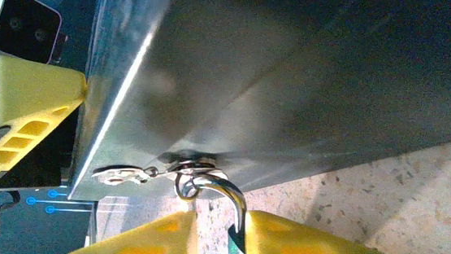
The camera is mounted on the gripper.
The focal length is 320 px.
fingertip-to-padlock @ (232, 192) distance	1.0 cm.
